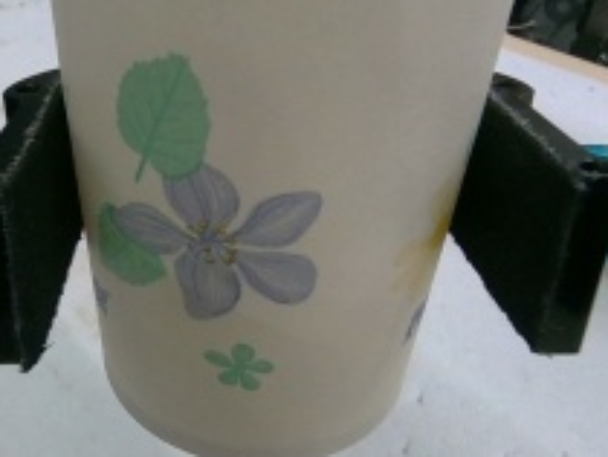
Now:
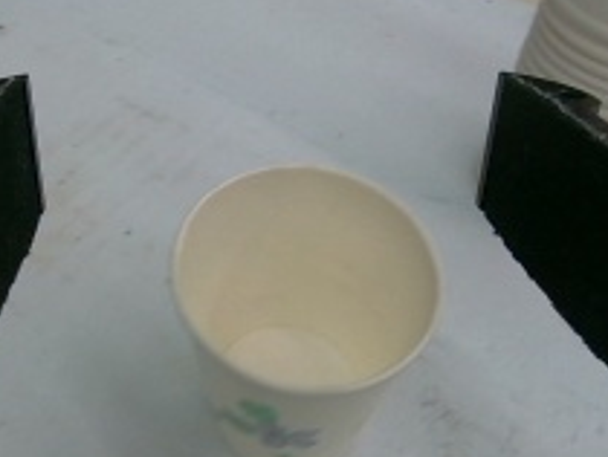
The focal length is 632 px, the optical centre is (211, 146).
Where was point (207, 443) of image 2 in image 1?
out of view
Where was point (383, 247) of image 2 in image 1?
hidden
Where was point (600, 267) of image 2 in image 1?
on the gripper
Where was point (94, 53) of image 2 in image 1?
hidden
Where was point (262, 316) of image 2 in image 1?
hidden
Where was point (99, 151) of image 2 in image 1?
hidden
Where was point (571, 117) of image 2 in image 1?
on the gripper
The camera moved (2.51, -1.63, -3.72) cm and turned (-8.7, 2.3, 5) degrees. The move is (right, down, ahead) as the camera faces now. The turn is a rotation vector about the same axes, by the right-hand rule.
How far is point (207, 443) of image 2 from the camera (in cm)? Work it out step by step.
Same point in image 1: out of view, so can't triangulate
Depth: about 21.1 cm
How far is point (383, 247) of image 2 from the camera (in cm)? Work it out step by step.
Same point in image 1: hidden, so can't triangulate
Depth: about 18.9 cm
